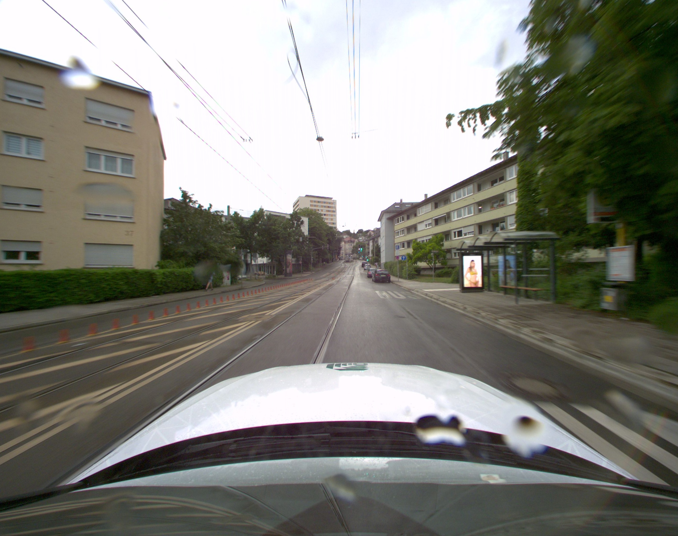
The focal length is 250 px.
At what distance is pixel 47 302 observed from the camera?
405 inches

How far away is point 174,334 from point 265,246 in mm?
32088

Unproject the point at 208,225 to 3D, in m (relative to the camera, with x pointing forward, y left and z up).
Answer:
(24.99, 13.37, 3.95)

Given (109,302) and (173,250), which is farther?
(173,250)

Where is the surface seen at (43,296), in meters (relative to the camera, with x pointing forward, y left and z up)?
(10.21, 12.07, -1.18)

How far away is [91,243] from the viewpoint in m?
14.6

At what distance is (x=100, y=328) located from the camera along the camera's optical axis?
6.55 meters

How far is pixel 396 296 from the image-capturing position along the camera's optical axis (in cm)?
1355

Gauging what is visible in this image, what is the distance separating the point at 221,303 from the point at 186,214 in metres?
16.2

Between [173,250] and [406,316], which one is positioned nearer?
[406,316]

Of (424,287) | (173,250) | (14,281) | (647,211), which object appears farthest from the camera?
(173,250)

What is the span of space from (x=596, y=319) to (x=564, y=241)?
6194 millimetres

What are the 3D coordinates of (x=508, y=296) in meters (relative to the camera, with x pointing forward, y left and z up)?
(11.08, -7.20, -1.28)

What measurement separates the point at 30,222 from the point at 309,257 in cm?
5092

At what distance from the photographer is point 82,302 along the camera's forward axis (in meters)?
11.4

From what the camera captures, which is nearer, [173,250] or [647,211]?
[647,211]

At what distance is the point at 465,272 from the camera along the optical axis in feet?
45.0

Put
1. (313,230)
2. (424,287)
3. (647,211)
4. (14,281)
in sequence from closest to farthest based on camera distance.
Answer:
(647,211)
(14,281)
(424,287)
(313,230)

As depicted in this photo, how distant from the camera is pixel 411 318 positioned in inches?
295

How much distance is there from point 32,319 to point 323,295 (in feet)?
35.7

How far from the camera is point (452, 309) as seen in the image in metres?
9.47

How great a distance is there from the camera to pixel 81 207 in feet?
47.2

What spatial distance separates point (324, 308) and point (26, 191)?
17.3 meters
